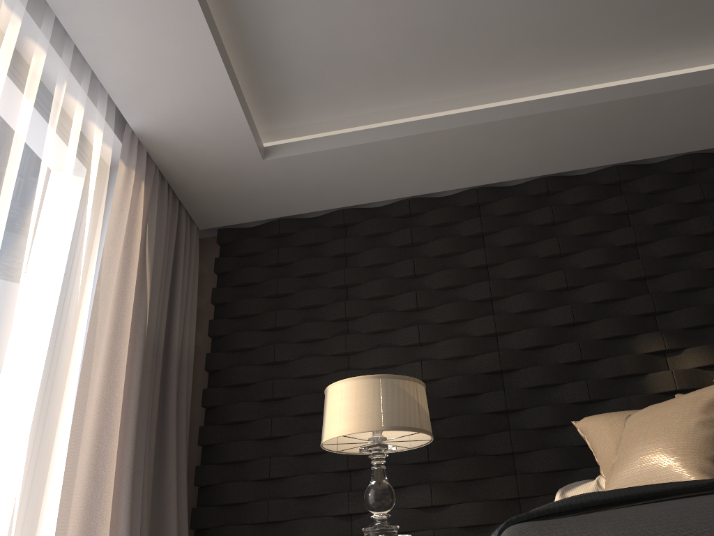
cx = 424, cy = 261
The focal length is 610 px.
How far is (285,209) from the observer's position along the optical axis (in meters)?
3.64

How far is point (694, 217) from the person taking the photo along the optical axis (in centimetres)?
327

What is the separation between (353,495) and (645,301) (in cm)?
172

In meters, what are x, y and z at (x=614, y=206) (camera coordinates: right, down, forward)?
(1.04, -0.30, 3.36)

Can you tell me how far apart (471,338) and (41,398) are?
188 cm

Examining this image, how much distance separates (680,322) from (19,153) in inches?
113

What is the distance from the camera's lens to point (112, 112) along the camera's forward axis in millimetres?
2812

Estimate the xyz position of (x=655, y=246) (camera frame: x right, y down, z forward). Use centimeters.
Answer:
(122, -8, 323)

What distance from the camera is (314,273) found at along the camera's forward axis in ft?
11.5

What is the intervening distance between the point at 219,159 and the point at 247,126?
32cm

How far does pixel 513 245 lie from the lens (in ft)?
11.1

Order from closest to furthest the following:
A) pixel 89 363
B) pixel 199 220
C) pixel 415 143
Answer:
1. pixel 89 363
2. pixel 415 143
3. pixel 199 220

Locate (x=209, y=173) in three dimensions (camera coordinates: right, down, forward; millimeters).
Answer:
(-1146, -471, 3271)

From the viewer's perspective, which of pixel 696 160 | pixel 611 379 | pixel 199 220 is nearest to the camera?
pixel 611 379

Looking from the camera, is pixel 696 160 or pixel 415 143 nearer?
pixel 415 143

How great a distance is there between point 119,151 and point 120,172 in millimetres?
307

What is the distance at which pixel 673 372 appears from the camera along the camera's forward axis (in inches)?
115

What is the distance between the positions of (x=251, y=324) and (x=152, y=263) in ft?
2.31

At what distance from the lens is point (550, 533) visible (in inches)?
34.0

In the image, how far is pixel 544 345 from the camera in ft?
10.1

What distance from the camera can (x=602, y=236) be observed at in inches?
131

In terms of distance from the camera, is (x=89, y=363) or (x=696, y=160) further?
(x=696, y=160)
